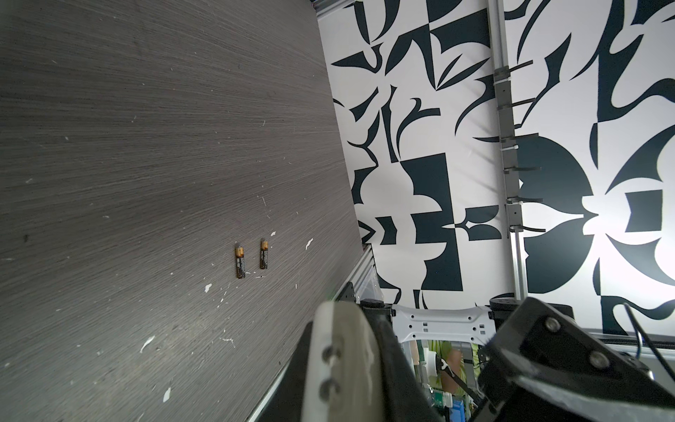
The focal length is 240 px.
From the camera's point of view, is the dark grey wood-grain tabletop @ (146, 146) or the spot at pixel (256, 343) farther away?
spot at pixel (256, 343)
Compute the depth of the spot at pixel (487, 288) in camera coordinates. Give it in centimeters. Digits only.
73.5
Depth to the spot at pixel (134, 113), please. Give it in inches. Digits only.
10.1
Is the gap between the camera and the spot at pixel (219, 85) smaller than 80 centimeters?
yes
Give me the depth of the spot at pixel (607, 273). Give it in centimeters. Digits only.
61.1
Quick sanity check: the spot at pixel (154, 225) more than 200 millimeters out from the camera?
yes
